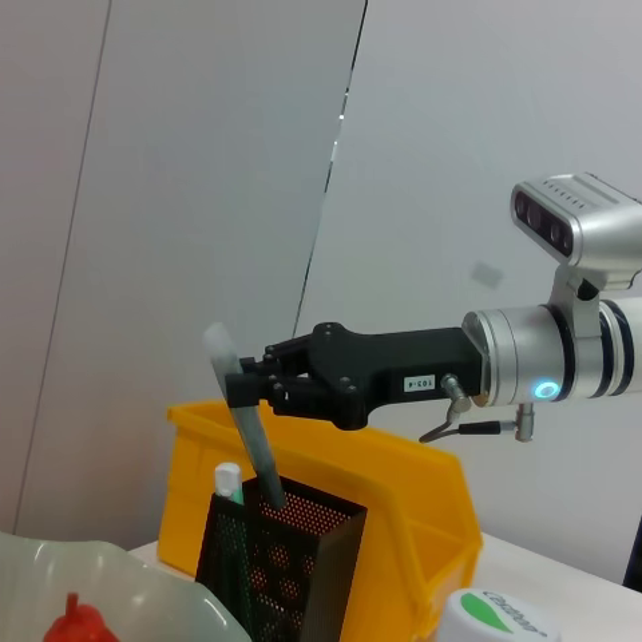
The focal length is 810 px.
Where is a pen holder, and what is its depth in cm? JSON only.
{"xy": [278, 567], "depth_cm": 44.2}
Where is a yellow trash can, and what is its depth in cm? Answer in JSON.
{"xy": [400, 535], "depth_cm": 51.0}
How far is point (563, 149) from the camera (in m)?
0.822
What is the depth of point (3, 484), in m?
0.567
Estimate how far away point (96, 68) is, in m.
0.550
